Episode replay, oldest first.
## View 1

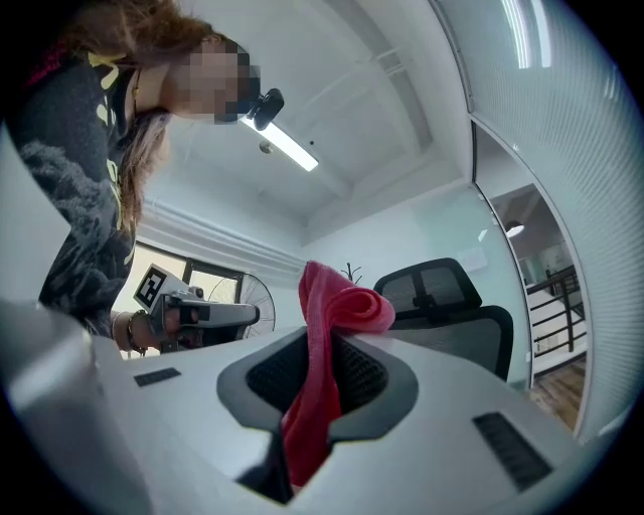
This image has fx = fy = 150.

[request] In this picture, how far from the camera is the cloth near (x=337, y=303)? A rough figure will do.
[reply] Approximately 0.1 m.
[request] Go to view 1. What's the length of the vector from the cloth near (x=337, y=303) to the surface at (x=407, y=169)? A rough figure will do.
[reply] Approximately 2.9 m.
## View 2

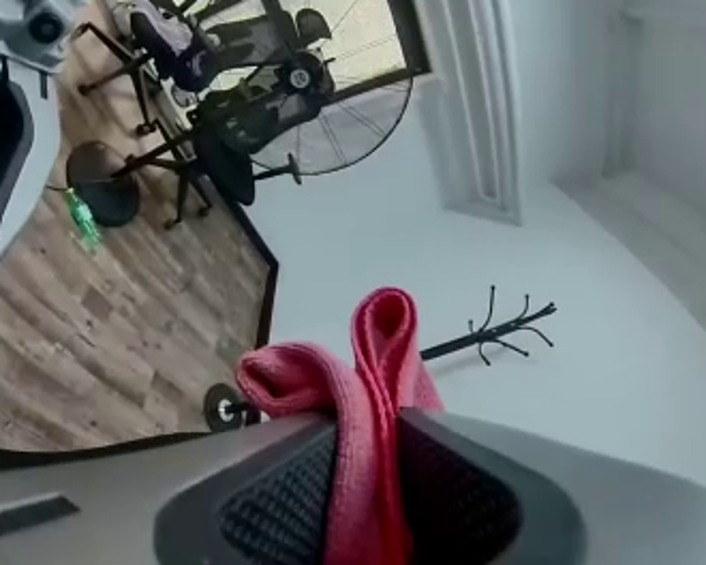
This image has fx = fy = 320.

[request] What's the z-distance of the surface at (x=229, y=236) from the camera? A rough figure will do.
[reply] Approximately 2.3 m.
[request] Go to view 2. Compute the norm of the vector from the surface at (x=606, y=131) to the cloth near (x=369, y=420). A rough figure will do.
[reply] Approximately 3.1 m.
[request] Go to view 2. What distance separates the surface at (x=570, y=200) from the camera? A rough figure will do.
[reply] Approximately 2.1 m.
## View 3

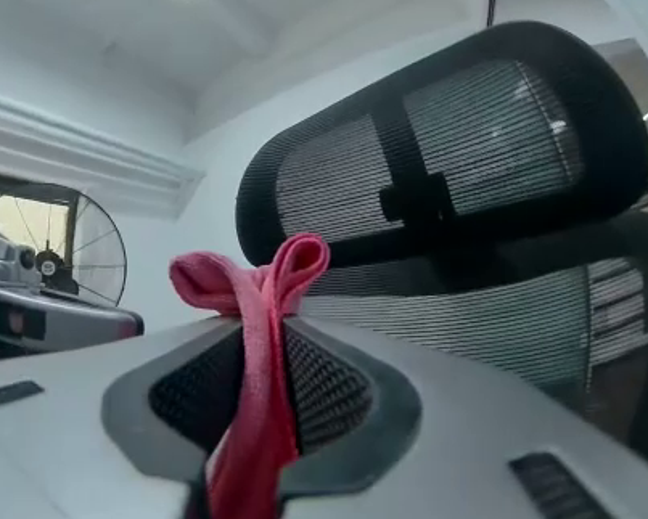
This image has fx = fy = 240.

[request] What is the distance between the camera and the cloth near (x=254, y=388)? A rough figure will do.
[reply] Approximately 0.1 m.
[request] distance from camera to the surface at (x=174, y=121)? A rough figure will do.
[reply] Approximately 2.2 m.
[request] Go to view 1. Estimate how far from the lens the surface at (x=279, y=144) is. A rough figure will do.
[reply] Approximately 1.5 m.
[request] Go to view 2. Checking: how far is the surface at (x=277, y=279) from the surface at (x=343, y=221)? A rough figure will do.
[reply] Approximately 0.7 m.
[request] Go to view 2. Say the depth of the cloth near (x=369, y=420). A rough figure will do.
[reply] Approximately 0.1 m.
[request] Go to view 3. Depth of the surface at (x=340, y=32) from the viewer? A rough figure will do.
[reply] Approximately 1.6 m.
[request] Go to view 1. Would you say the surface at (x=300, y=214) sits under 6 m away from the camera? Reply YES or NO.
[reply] YES.
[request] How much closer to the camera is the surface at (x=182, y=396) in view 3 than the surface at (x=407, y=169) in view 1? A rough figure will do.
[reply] 2.1 m.
